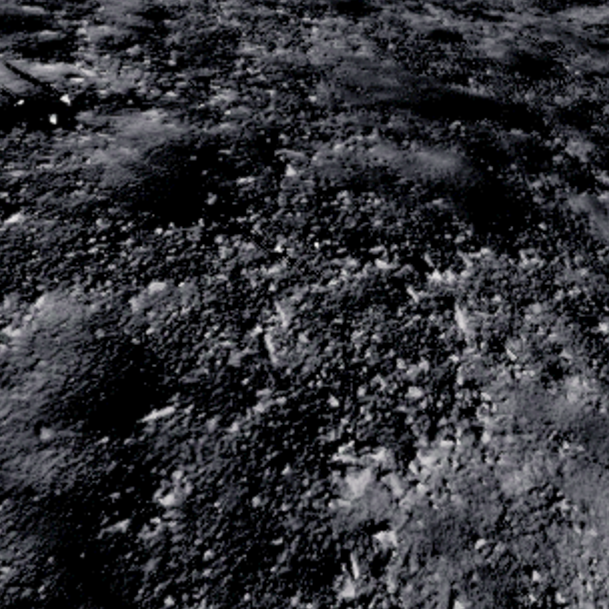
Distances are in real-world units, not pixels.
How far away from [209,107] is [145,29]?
1.26 meters

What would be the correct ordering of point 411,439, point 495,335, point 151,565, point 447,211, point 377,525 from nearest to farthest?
1. point 151,565
2. point 377,525
3. point 411,439
4. point 495,335
5. point 447,211

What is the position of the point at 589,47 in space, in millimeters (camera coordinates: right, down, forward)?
(3914, -3690, 9725)

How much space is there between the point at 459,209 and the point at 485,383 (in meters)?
1.58

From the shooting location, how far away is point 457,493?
98.4 inches

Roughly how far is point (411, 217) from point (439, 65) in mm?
3446

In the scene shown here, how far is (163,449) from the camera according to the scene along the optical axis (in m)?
2.13

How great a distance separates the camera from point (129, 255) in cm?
279

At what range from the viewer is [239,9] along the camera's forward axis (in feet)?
19.9

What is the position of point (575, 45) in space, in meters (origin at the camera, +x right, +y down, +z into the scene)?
(3.67, -3.67, 9.56)

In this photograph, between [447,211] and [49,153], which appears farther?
[447,211]

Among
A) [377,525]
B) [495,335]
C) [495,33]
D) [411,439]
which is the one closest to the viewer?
[377,525]

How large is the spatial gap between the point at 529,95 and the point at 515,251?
344cm

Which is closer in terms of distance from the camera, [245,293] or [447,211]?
[245,293]

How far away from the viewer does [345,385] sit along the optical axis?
2.69 m

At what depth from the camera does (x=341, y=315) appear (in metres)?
3.02

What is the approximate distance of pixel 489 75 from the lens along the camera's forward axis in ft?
23.0

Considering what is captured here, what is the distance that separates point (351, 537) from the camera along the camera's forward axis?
2.18 meters

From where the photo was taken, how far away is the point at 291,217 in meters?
3.52

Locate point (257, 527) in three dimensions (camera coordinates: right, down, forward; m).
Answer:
(-0.16, 0.68, 2.07)

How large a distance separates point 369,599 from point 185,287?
1360mm

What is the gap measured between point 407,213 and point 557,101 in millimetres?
3855

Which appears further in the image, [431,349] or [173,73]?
[173,73]
